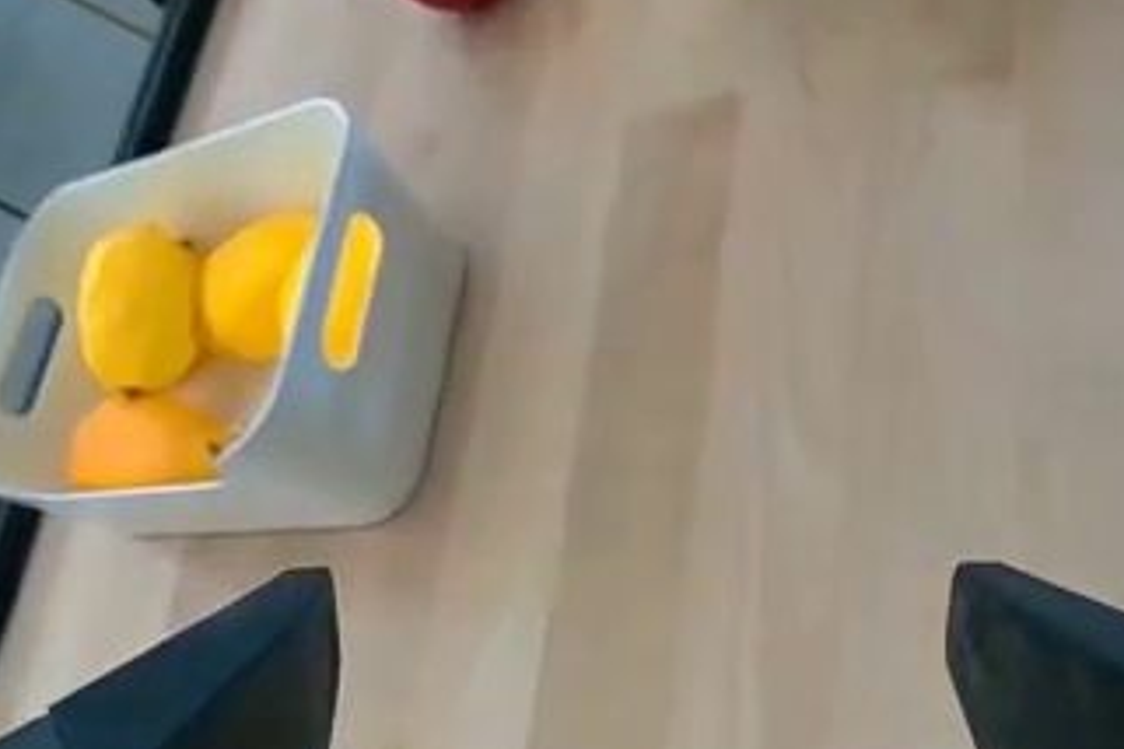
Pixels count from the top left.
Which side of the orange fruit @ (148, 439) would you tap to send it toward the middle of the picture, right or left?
Left
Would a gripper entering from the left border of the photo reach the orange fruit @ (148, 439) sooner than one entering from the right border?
Yes
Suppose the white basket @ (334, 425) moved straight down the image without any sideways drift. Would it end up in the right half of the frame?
No
